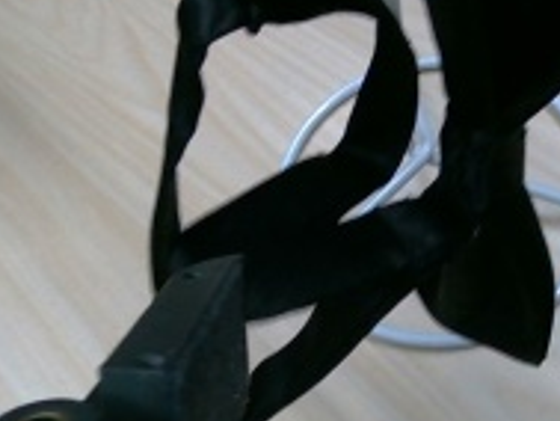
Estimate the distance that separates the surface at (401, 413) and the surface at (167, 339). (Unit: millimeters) approximately 176 millimeters
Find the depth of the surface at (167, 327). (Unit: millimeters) approximately 78 millimeters
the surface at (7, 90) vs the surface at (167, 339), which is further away the surface at (7, 90)
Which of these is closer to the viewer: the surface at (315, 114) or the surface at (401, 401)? the surface at (401, 401)
